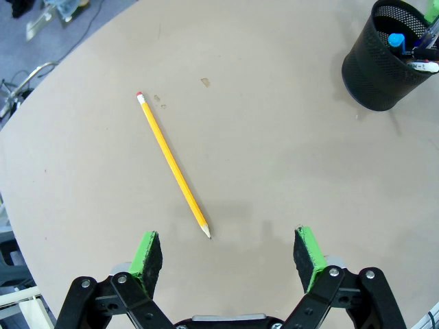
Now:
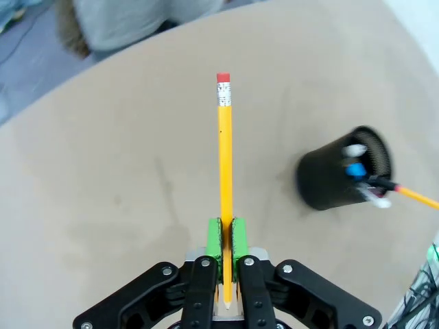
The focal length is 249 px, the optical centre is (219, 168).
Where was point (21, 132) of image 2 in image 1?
[76, 59]
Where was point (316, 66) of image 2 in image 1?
out of view
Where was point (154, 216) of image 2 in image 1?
[187, 109]
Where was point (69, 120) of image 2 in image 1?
[116, 40]
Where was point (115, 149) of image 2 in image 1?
[155, 55]
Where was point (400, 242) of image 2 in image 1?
out of view
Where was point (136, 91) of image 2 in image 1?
[174, 9]
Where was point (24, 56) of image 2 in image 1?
hidden
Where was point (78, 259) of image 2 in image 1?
[114, 155]
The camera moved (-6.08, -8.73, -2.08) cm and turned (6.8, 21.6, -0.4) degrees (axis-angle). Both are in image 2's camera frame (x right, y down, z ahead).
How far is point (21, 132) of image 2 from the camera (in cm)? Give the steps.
In image 1: (76, 59)
Lens distortion: too large to triangulate
Depth ≈ 24.0 cm
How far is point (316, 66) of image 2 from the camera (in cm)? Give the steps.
In image 1: out of view, so can't triangulate
Depth ≈ 36.2 cm
